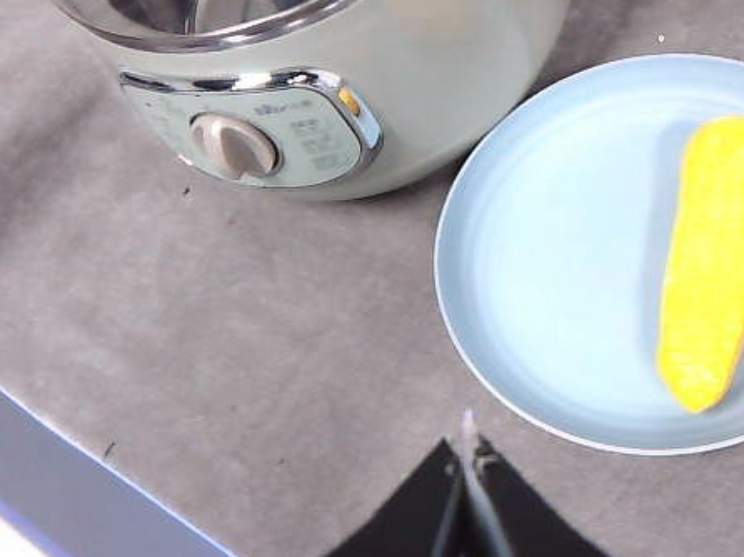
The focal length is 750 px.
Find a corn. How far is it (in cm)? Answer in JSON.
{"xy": [731, 154], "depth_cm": 32.4}
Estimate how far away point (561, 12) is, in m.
0.377
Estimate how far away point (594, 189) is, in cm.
37.6
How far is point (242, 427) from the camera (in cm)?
38.0
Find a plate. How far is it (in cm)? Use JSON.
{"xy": [554, 229], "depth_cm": 37.4}
